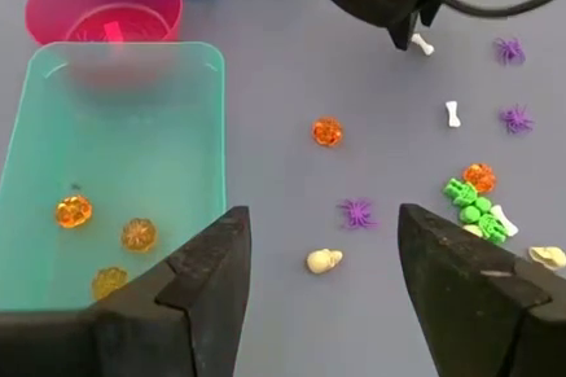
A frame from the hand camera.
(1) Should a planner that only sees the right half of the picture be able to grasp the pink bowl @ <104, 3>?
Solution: No.
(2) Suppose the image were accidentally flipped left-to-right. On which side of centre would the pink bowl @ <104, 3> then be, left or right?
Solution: Right.
